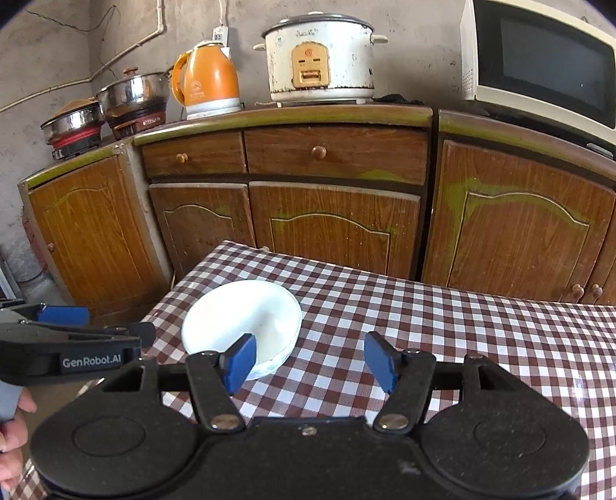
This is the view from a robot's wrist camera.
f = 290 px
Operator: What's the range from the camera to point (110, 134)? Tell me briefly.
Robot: Roughly 869 millimeters from the viewpoint.
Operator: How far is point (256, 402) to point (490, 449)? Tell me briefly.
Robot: roughly 272 millimeters
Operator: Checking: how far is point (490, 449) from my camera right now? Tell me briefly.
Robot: It's roughly 41 millimeters from the lens.
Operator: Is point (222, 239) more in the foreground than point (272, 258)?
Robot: Nope
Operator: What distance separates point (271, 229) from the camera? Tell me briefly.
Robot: About 640 millimeters from the camera.
